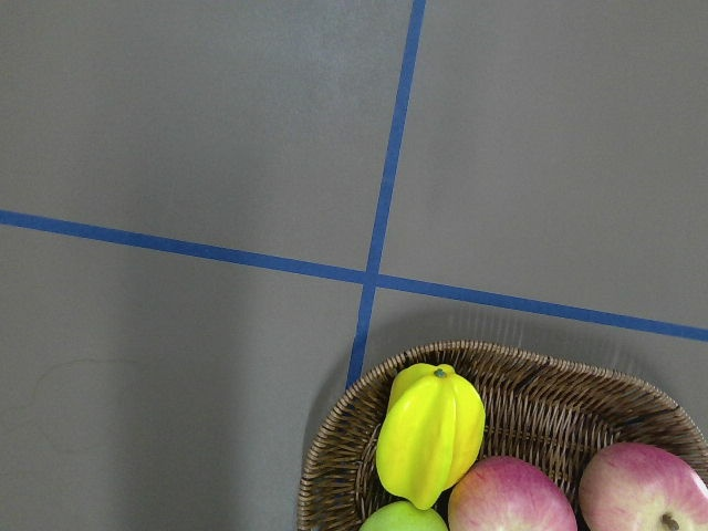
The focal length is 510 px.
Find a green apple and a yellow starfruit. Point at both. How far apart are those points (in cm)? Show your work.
Green apple: at (399, 514), depth ≈ 35.6 cm
Yellow starfruit: at (431, 431), depth ≈ 32.5 cm
Offset across the image ≈ 7.0 cm
Depth offset = 35.6 - 32.5 = 3.1 cm
Distance = √(offset across the image² + depth offset²) = √(7.0² + 3.1²) = 7.7 cm
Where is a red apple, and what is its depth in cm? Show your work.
Location: (505, 495)
Edges: (450, 493), (563, 493)
Size in pixels = 563 - 450 = 113 px
Real size ≈ 7.4 cm
Depth = focal length × real size / size in pixels = 510 × 7.4 / 113 = 33.4 cm
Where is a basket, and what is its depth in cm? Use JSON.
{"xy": [554, 409], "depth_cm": 39.7}
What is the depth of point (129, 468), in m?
0.378
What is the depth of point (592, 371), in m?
0.362
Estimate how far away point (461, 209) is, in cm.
40.4
